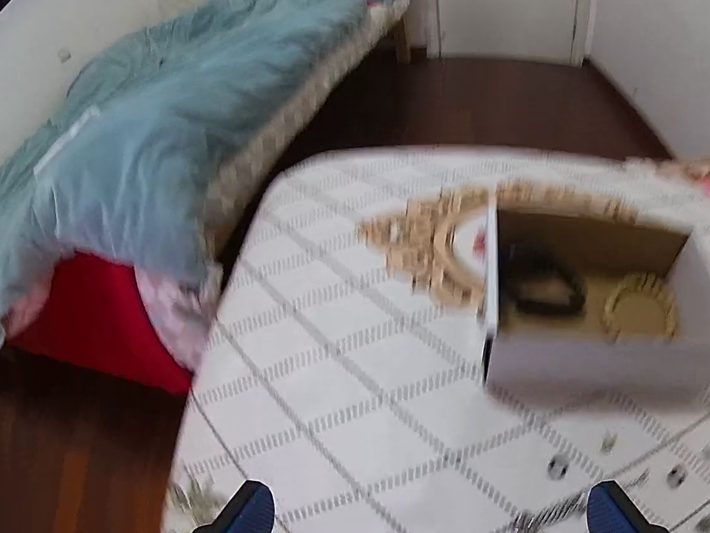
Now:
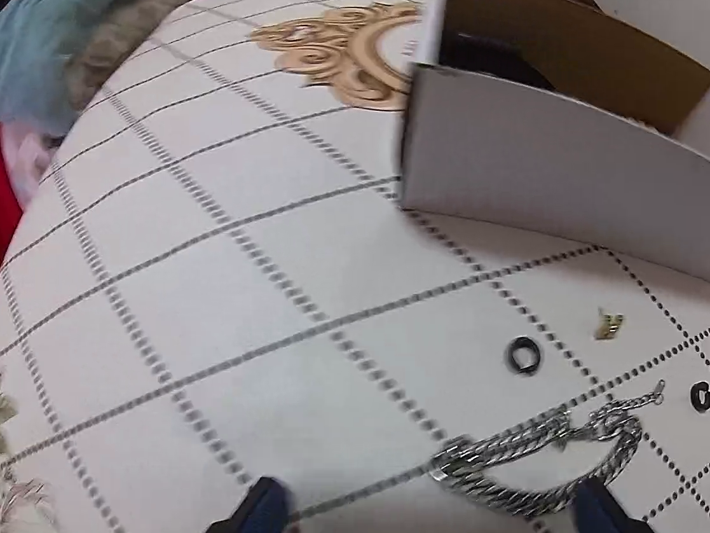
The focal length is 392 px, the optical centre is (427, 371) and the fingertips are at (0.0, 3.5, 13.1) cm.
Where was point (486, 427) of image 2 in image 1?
[537, 506]
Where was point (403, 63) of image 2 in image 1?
[474, 261]
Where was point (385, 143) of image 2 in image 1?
[471, 337]
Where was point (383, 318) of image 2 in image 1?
[479, 451]
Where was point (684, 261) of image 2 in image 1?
[666, 388]
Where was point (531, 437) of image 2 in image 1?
[562, 511]
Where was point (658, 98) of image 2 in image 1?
[650, 257]
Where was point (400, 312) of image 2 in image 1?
[488, 447]
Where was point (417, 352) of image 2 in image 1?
[499, 469]
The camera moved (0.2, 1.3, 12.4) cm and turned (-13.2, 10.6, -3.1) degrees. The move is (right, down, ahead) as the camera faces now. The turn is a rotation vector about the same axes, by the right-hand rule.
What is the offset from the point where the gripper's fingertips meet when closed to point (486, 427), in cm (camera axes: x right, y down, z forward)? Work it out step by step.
Same point in image 1: (537, 506)
Lens distortion: too large to triangulate
Estimated depth ≈ 13.5 cm
Right of the camera = (x - centre x) · depth / focal length = (486 - 427) · 13.5 / 392 = 2.0 cm
Down from the camera = (y - centre y) · depth / focal length = (427 - 371) · 13.5 / 392 = 1.9 cm
Offset = (right, down, depth) - fingertips = (2.0, 1.9, 13.5) - (0.0, 3.5, 13.1) = (2.0, -1.6, 0.4) cm
Between the fingers? maybe
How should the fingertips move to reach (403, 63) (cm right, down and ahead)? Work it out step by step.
Same point in image 1: (474, 261)
Lens distortion: too large to triangulate
Estimated depth ≈ 18.1 cm
Right of the camera ≈ -1.4 cm
Down from the camera ≈ -18.4 cm
Offset = (right, down, depth) - fingertips = (-1.4, -18.4, 18.1) - (0.0, 3.5, 13.1) = (-1.4, -21.9, 5.0) cm
Between the fingers? no
